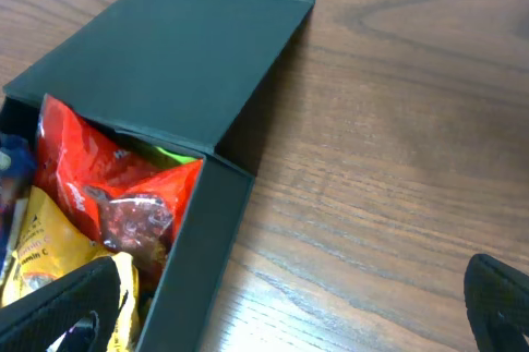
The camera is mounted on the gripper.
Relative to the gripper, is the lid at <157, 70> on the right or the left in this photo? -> left
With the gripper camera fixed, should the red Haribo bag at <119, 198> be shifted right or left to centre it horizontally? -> right
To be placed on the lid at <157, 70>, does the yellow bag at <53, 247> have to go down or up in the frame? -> up
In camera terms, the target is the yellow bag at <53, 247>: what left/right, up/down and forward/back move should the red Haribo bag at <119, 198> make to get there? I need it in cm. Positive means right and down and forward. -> (-5.4, +3.7, +1.5)
